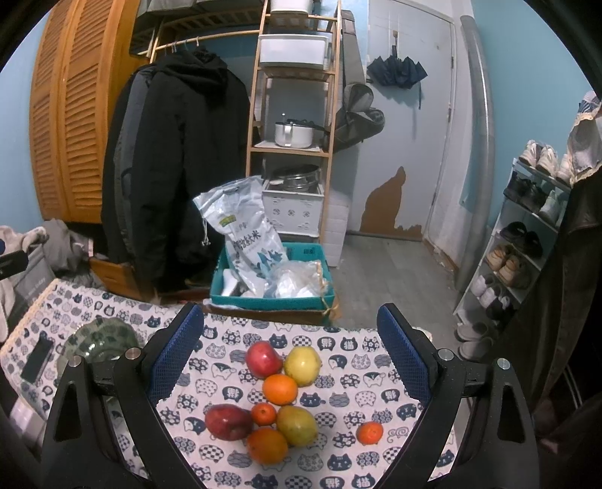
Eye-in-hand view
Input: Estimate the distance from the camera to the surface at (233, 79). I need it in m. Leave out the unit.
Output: 0.784
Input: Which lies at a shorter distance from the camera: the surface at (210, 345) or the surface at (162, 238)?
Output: surface at (210, 345)
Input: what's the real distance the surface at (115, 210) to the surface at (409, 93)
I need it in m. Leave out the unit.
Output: 1.803
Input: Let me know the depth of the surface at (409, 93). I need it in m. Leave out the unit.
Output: 1.217
